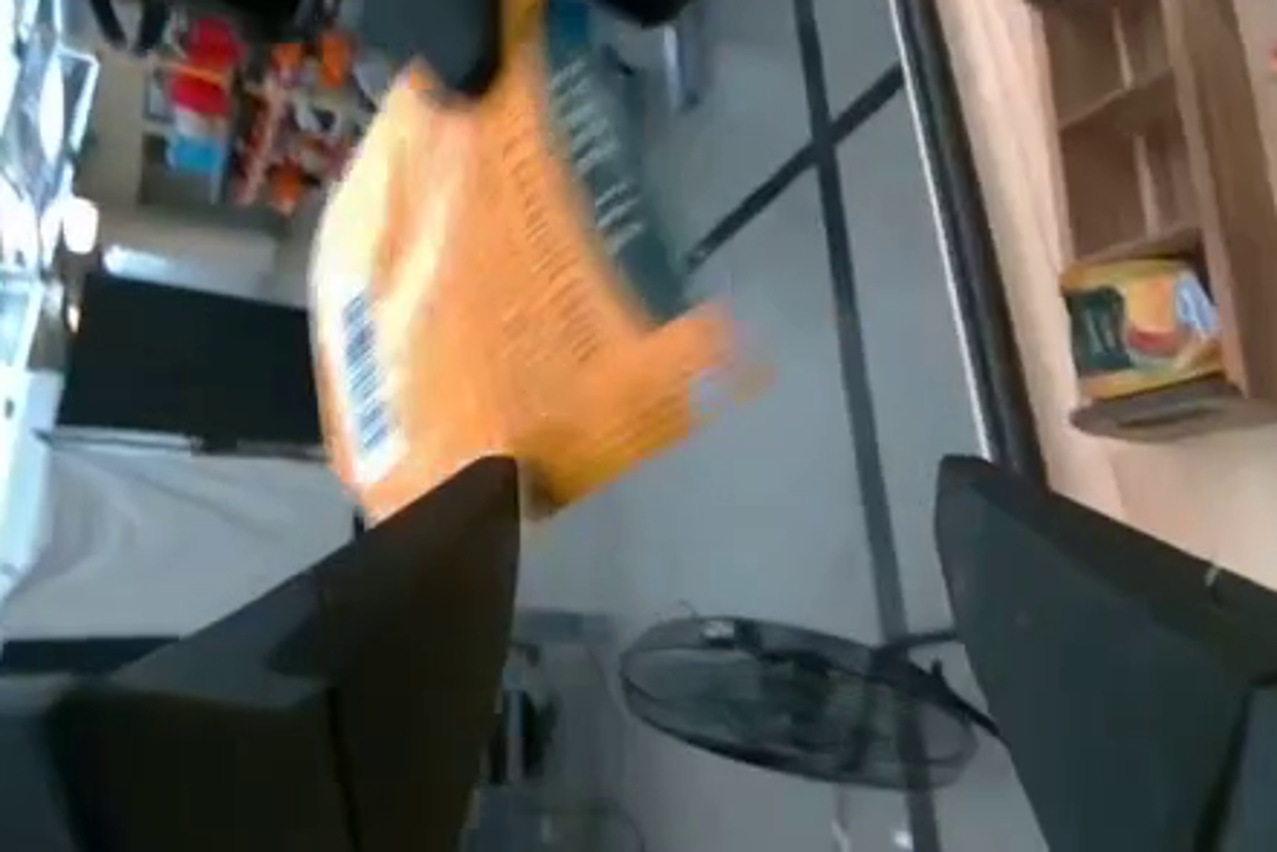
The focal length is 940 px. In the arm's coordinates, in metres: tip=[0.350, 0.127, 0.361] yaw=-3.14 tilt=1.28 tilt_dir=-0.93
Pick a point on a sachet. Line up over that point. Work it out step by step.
Sachet: at (512, 287)
Where the gripper would land: (735, 504)
Offset right in the image ≈ 0.001 m
Offset up in the image ≈ 0.021 m
Image right, in the arm's axes = (cos(yaw), sin(yaw)) = (cos(-3.14), sin(-3.14)) = (-1.000, -0.002)
Image up, in the arm's axes = (-sin(yaw), cos(yaw)) = (0.002, -1.000)
Move = offset right × image right + offset up × image up = 0.001 × (-1.000, -0.002) + 0.021 × (0.002, -1.000) = (-0.001, -0.021) m
New position = tip + move = (0.350, 0.127) + (-0.001, -0.021) = (0.349, 0.106) m
Distance to move = √((-0.001)² + (-0.021)²) = 0.021 m
Already lined up (within 0.02 m)? 0.021 ≥ 0.02, so no
